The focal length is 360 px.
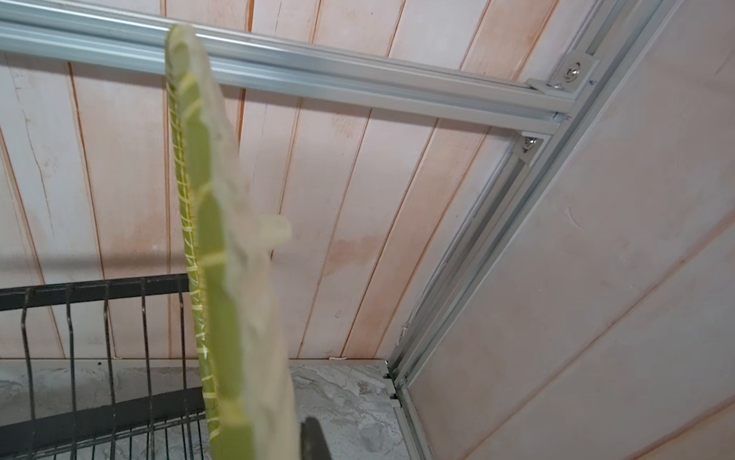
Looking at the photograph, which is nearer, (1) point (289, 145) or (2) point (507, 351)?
(1) point (289, 145)

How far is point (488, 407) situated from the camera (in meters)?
0.452

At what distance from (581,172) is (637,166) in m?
0.042

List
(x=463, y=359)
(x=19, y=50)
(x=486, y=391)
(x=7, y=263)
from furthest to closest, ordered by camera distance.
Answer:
(x=463, y=359)
(x=486, y=391)
(x=7, y=263)
(x=19, y=50)

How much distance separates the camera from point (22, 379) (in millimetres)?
339

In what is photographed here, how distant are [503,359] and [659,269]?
0.171 metres

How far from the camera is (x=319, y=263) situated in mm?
437

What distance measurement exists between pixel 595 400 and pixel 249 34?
0.398 metres

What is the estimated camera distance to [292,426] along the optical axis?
0.062 meters

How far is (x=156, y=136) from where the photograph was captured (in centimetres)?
29.2

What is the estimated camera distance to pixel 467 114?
12.72 inches

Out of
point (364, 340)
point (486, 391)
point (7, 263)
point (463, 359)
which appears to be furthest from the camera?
point (364, 340)

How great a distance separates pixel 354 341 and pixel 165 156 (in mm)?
363

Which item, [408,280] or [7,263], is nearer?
[7,263]

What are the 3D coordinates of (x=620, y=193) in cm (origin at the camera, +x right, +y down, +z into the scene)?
(19.9, -2.8, 35.0)

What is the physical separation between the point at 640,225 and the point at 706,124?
0.073 m

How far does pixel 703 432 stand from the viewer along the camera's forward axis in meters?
0.298

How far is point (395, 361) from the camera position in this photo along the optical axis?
0.566 metres

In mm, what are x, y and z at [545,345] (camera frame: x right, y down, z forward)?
(167, 107, 400)

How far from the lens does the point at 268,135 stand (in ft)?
1.070

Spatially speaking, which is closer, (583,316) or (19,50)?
(19,50)

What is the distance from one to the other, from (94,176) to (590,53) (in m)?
0.445

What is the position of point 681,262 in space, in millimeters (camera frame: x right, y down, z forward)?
(215, 22, 314)
